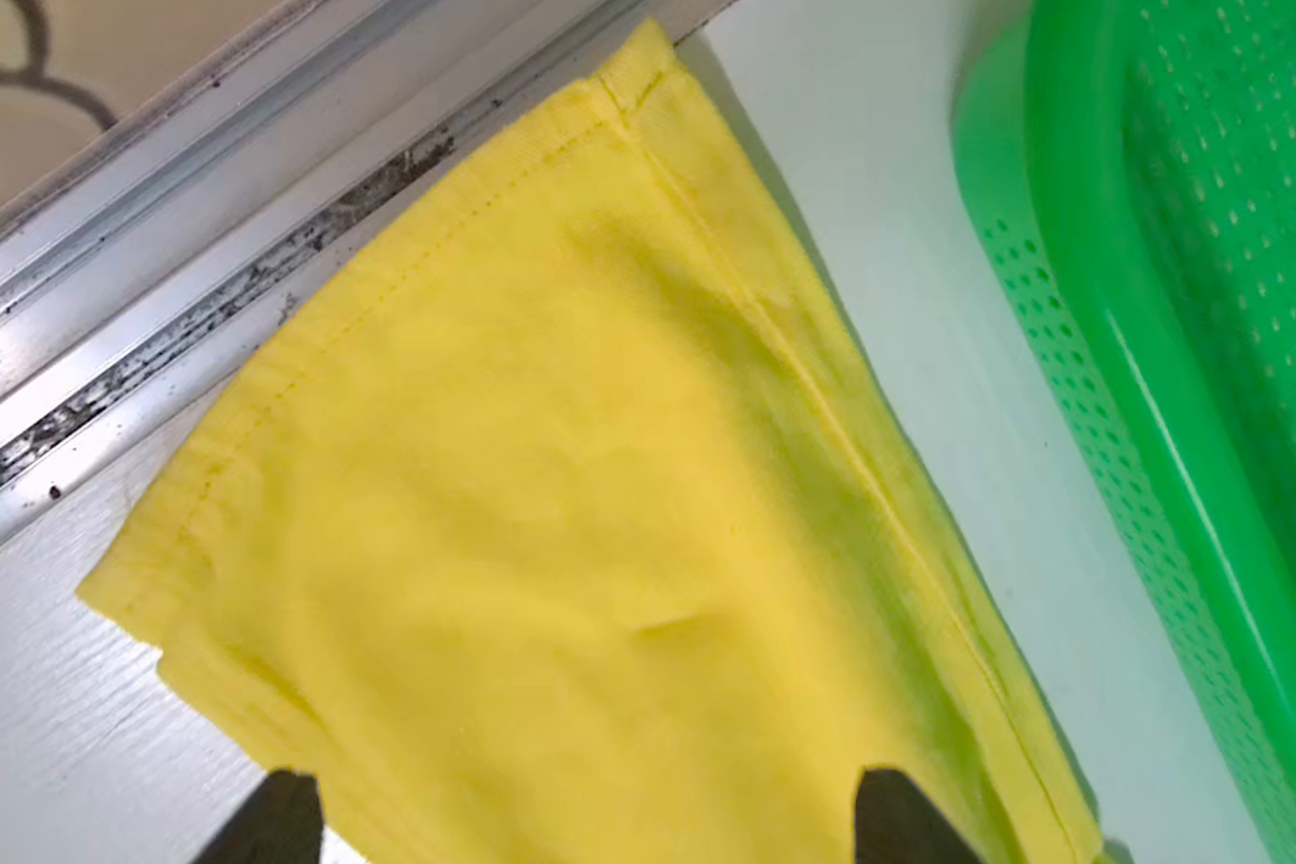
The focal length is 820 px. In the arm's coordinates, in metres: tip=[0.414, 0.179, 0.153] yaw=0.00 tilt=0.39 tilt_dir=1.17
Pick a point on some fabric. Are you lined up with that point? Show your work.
Fabric: at (539, 555)
Spot straight below the gripper: (502, 487)
Offset right in the picture ≈ 0.011 m
Offset up in the picture ≈ -0.020 m
Picture right, in the arm's axes = (cos(yaw), sin(yaw)) = (cos(0.00), sin(0.00)) = (1.000, 0.000)
Picture up, in the arm's axes = (-sin(yaw), cos(yaw)) = (0.000, 1.000)
Move = offset right × picture right + offset up × picture up = 0.011 × (1.000, 0.000) + (-0.020) × (0.000, 1.000) = (0.011, -0.020) m
New position = tip + move = (0.414, 0.179) + (0.011, -0.020) = (0.425, 0.159) m
Distance to move = √(0.011² + (-0.020)²) = 0.023 m
Lined up (within 0.02 m)? 0.023 ≥ 0.02, so no
